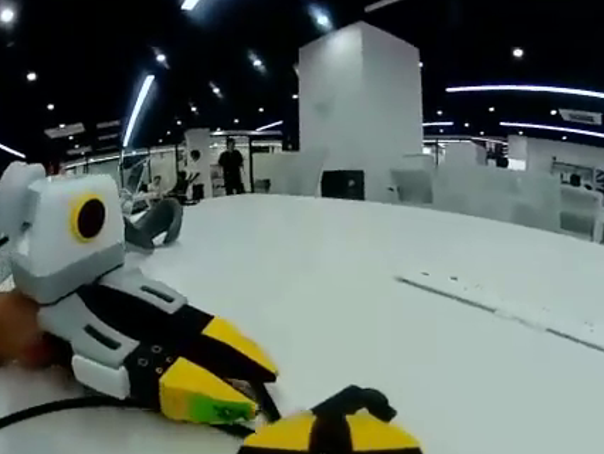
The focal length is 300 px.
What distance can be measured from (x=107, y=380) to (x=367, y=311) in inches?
8.26

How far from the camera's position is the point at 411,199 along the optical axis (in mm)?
2403

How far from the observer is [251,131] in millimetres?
6038

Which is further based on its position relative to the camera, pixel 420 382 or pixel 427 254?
pixel 427 254

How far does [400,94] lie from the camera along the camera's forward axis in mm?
2850

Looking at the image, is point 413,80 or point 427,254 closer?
point 427,254

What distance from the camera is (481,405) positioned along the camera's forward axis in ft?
0.40

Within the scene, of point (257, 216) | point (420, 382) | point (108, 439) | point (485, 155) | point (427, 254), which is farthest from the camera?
point (485, 155)

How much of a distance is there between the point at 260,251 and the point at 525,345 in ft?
1.28

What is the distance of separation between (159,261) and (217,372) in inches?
13.91

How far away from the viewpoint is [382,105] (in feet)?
8.93

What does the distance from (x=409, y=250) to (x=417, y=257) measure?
0.138 ft

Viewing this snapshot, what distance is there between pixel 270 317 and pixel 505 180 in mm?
913

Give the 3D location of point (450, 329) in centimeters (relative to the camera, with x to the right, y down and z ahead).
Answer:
(11.8, 8.0, 20.7)

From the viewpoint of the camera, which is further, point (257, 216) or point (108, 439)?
point (257, 216)

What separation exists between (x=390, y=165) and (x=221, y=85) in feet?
10.95

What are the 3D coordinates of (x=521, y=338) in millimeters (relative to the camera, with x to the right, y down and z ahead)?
(174, 83, 178)

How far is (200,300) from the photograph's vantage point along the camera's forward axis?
0.952ft

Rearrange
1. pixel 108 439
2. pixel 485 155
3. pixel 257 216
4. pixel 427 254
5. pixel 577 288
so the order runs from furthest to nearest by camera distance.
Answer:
1. pixel 485 155
2. pixel 257 216
3. pixel 427 254
4. pixel 577 288
5. pixel 108 439

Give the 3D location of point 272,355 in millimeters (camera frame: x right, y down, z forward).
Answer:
(-21, 87, 190)

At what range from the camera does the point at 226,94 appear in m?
4.96

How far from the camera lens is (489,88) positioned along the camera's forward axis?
12.465 feet

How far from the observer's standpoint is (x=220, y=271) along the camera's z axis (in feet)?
1.25
